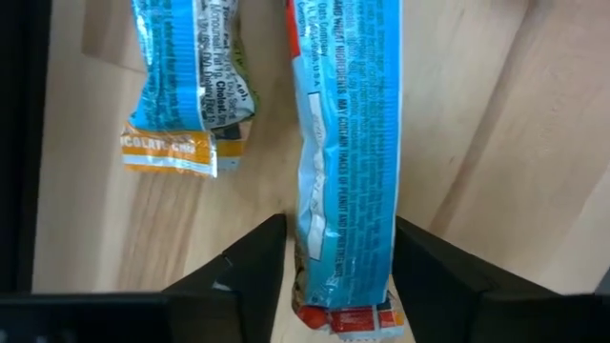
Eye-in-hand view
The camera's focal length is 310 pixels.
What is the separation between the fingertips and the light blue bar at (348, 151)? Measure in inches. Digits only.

1.5

